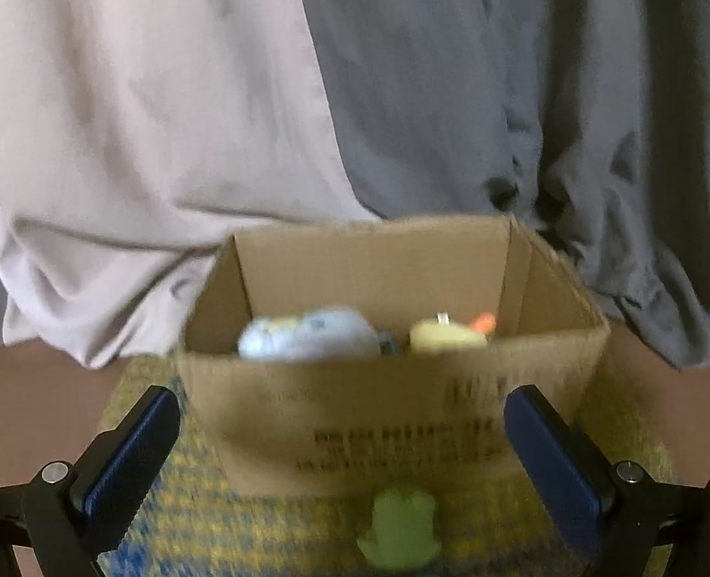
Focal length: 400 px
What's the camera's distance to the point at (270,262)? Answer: 0.316 metres
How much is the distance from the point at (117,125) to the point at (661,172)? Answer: 0.633 metres
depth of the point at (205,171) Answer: 0.371 metres
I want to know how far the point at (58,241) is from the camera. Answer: 0.331 metres
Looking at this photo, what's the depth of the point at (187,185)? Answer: 0.384 metres
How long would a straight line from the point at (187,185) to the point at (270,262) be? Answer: 0.155 metres
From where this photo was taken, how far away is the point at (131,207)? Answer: 0.352 metres
